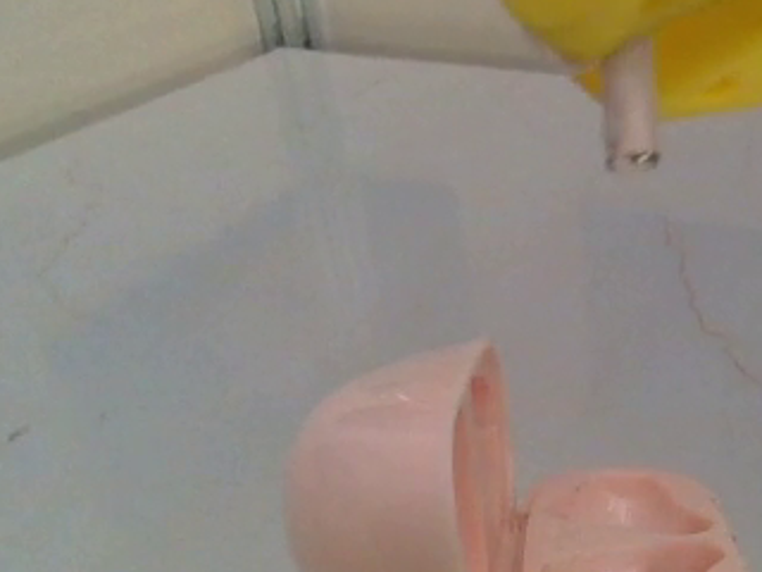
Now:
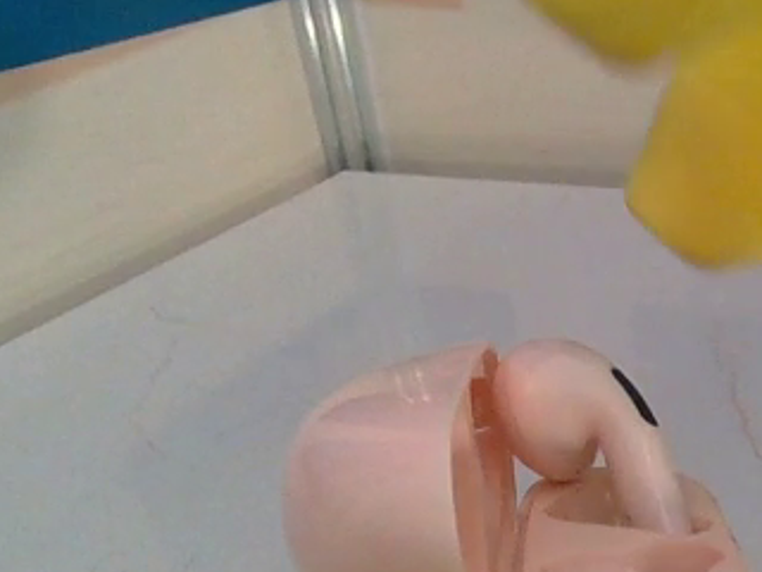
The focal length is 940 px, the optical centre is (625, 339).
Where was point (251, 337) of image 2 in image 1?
[174, 203]
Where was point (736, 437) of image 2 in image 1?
[683, 313]
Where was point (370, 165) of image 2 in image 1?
[308, 42]
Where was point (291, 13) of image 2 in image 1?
out of view
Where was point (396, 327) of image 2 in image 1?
[330, 199]
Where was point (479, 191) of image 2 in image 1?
[424, 73]
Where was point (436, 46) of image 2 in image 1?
out of view
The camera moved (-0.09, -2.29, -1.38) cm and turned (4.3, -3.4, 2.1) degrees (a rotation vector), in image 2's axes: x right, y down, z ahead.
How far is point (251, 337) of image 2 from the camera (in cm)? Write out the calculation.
Match in image 1: (174, 203)
Lens distortion: small
Without the rotation = (174, 203) rotated by (-4.3, 3.4, -2.1) degrees = (241, 292)
Disparity in y = 292 - 337 = -45 px
Pixels from centre = 292 - 339 = -47 px
Depth = (focal length * move down - pixels from centre * move ahead) / disparity = (940 * (-2.29) - (-47) * (-1.38)) / (-45) = (-2152.6 - 64.86) / (-45) = -2217.46 / (-45) = 49.3 cm
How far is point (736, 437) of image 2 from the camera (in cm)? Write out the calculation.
Match in image 1: (683, 313)
Lens distortion: small
Without the rotation = (683, 313) rotated by (-4.3, 3.4, -2.1) degrees = (740, 380)
Disparity in y = 380 - 437 = -57 px
Pixels from centre = 380 - 339 = 41 px
Depth = (focal length * move down - pixels from centre * move ahead) / disparity = (940 * (-2.29) - 41 * (-1.38)) / (-57) = (-2152.6 - (-56.58)) / (-57) = -2096.02 / (-57) = 36.8 cm
